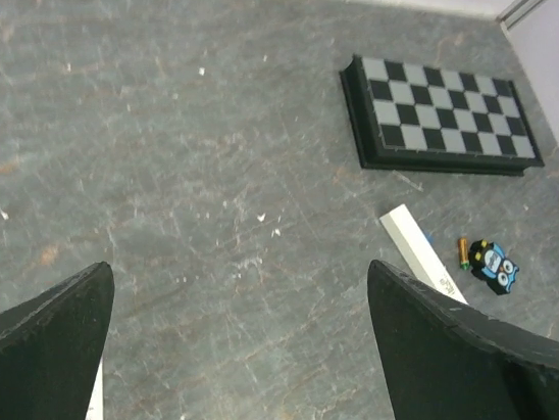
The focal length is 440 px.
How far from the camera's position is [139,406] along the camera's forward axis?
15.46 inches

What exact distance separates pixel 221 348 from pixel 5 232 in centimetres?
23.8

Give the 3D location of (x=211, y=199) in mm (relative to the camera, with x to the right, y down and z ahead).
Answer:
(-78, -11, 497)

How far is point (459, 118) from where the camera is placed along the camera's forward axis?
667mm

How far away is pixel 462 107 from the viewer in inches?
26.74

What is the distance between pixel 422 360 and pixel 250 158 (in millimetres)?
448

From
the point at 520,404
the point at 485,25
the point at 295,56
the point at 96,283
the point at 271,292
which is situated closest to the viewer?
the point at 520,404

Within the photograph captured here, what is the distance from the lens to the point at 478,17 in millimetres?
859

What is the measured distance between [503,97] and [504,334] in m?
0.738

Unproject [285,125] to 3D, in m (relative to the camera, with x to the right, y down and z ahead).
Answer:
(0.006, -0.110, 0.578)

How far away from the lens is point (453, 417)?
92 millimetres

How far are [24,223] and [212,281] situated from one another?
0.194 metres

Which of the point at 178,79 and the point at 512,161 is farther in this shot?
the point at 512,161

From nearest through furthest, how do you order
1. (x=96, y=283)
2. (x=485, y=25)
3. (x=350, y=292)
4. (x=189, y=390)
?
(x=96, y=283) < (x=189, y=390) < (x=350, y=292) < (x=485, y=25)

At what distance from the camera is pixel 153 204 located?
467 millimetres

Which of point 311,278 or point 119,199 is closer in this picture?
point 119,199

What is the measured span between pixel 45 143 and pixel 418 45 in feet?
1.976

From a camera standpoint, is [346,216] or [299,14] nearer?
[346,216]

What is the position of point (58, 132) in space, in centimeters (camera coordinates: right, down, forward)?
(-23.5, -8.2, 45.1)

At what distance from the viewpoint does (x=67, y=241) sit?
16.41 inches

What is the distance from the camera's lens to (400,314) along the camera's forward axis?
12.1 centimetres

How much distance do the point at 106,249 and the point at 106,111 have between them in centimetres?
16.0

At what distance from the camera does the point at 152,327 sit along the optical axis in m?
0.422
